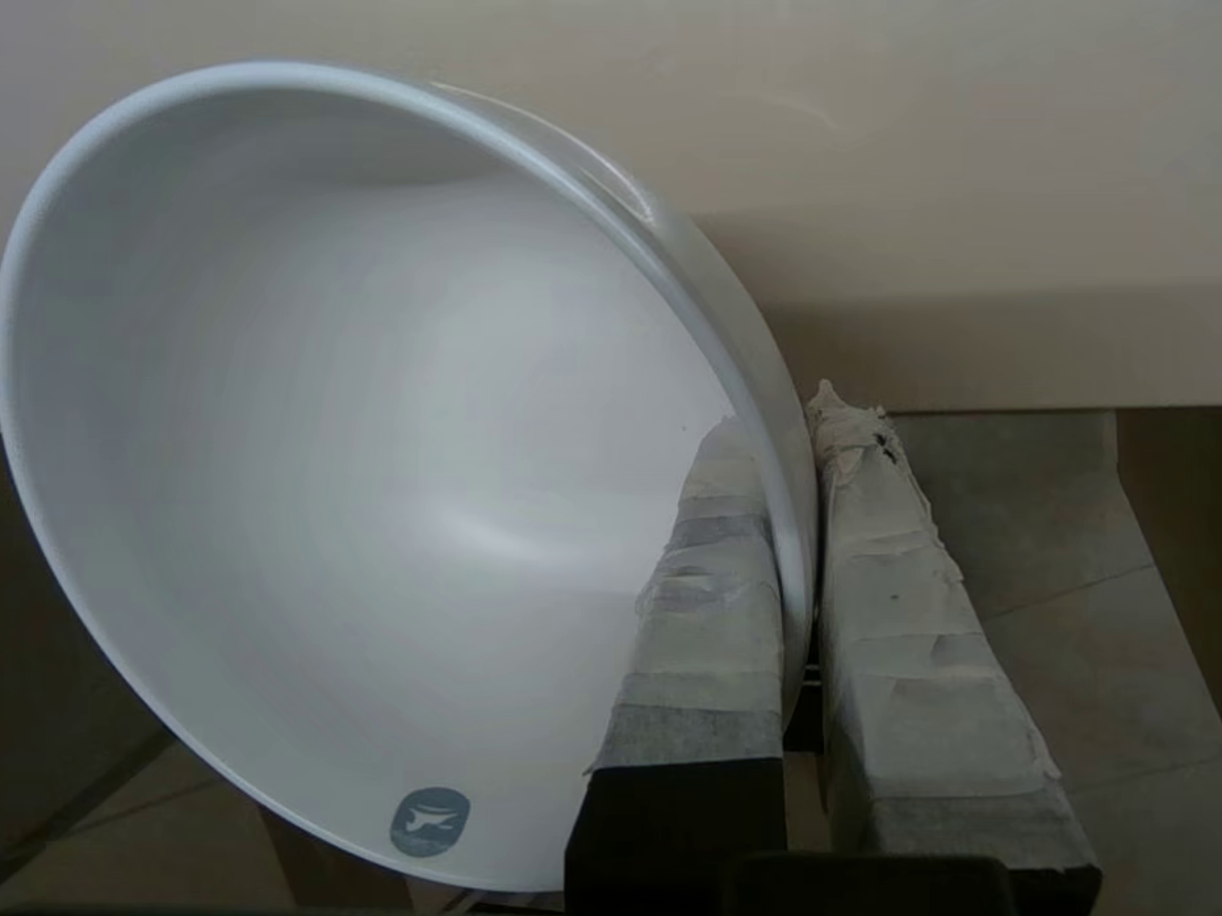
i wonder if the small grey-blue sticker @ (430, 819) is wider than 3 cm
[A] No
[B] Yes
A
